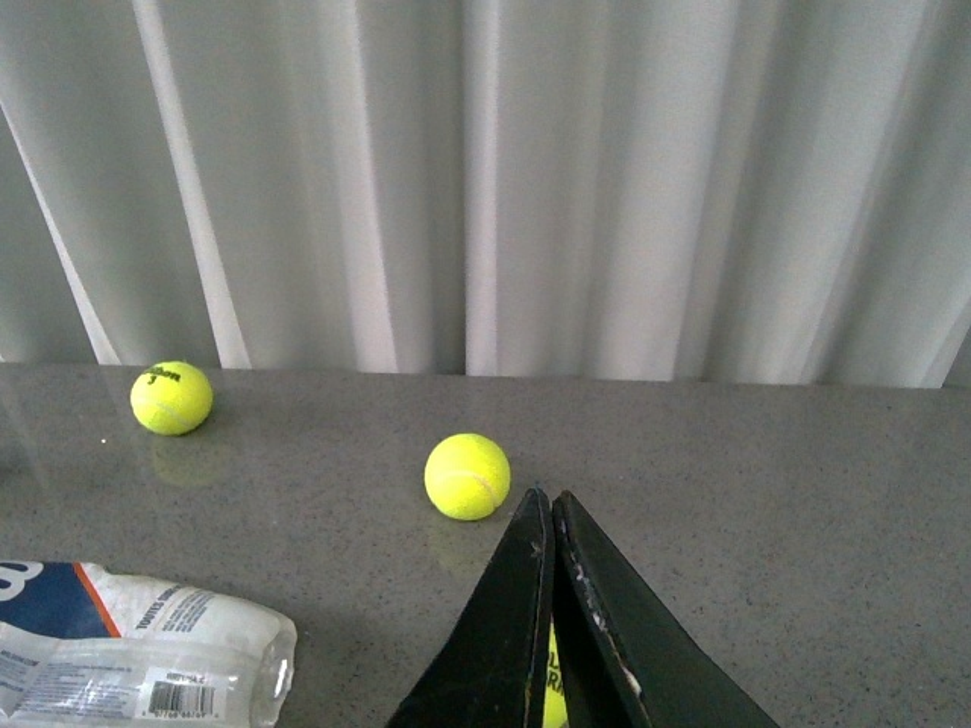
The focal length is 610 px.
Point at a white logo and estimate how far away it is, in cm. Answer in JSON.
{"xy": [15, 577], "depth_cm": 33.5}
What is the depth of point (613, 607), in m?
0.07
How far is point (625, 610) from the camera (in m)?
0.07
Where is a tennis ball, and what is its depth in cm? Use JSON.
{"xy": [466, 469], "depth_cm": 45.5}
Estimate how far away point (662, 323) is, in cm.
65.0
